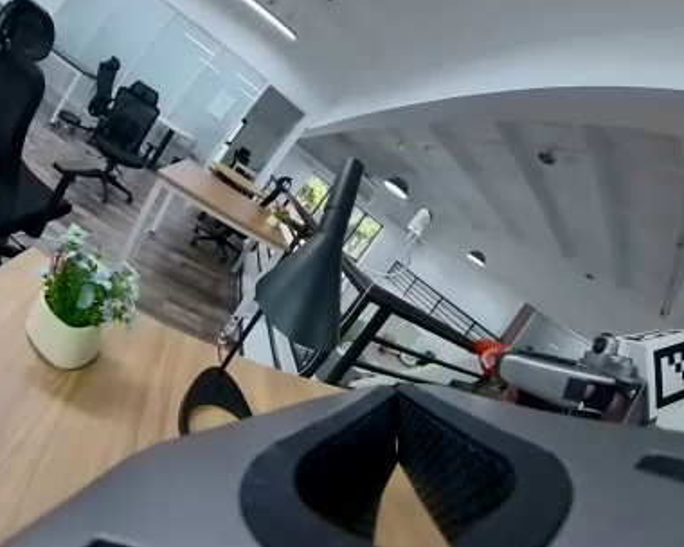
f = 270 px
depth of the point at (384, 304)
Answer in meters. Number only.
1.28

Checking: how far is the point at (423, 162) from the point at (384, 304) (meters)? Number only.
4.70

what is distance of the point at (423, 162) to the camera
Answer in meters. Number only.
5.05

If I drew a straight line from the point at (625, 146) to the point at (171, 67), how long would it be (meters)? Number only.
6.32

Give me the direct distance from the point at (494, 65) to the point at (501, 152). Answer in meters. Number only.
2.39

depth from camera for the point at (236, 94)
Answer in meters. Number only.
4.14

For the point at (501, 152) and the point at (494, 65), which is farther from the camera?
point at (501, 152)

